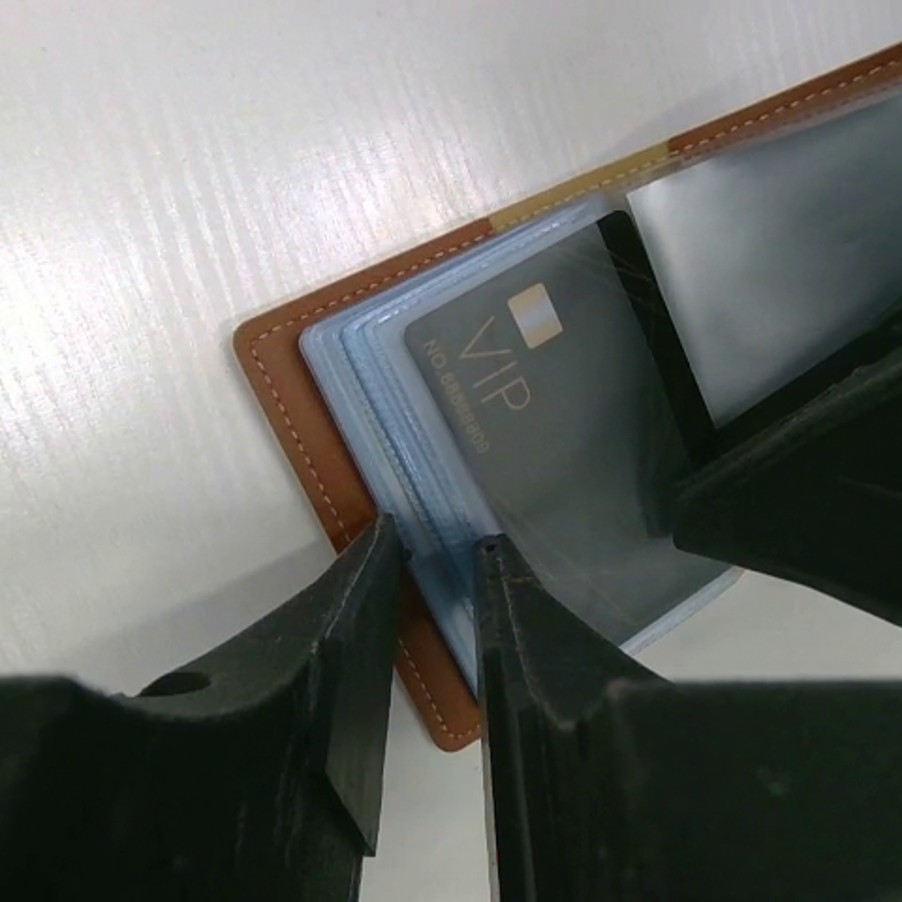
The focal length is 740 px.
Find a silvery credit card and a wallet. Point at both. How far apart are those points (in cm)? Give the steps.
Silvery credit card: pixel (544, 376), depth ≈ 14.7 cm
Wallet: pixel (760, 327), depth ≈ 15.7 cm
Difference in the image plane ≈ 4.9 cm
Depth difference = 15.7 - 14.7 = 1.0 cm
Straight-line distance = sqrt(difference in the image plane^2 + depth difference^2) = sqrt(4.9^2 + 1.0^2) = 5.0 cm
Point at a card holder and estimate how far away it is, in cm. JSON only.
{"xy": [438, 694], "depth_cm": 15.9}
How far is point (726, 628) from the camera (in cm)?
19.0
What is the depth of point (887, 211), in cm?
15.3
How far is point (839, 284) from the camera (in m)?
0.156
